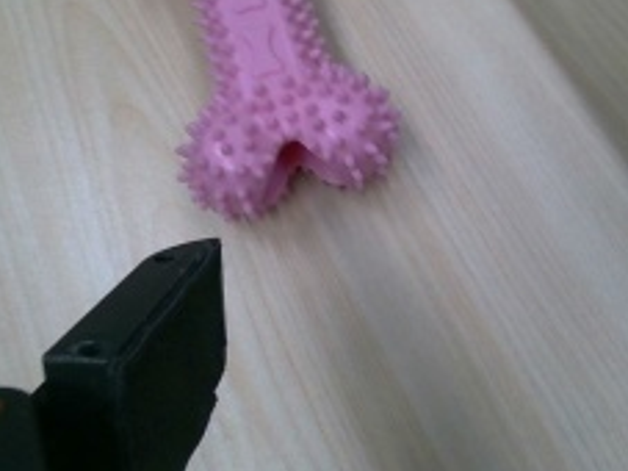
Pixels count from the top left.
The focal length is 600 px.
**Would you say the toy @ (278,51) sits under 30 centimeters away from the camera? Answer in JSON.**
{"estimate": true}

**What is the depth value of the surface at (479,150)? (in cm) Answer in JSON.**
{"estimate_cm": 17.3}

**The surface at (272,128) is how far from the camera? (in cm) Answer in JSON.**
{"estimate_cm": 15.4}

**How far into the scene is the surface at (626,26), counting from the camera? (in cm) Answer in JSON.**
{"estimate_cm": 17.6}

